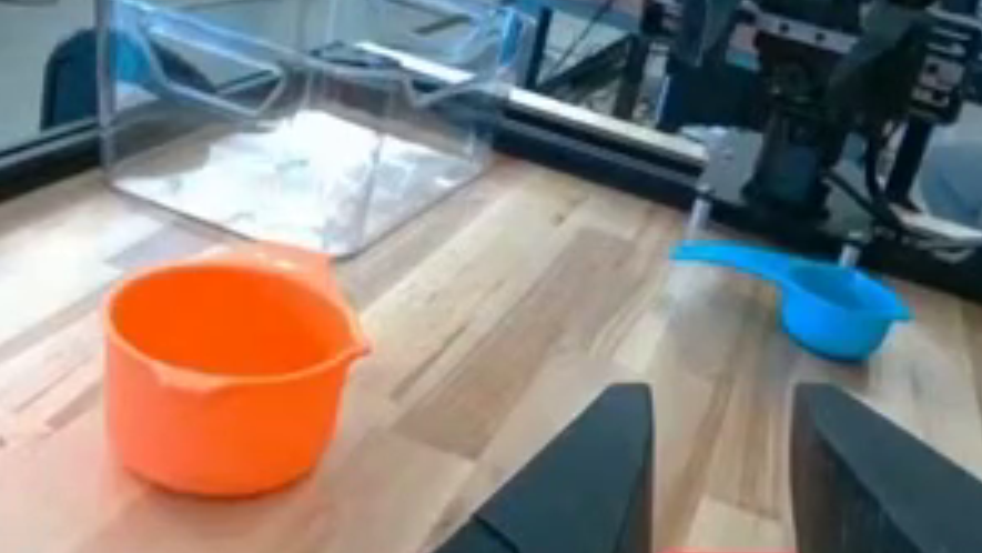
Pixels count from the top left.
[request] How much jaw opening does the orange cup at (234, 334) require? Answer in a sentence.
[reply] It's about 73 mm across.
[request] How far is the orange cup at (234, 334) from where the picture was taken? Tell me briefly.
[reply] 412 mm.
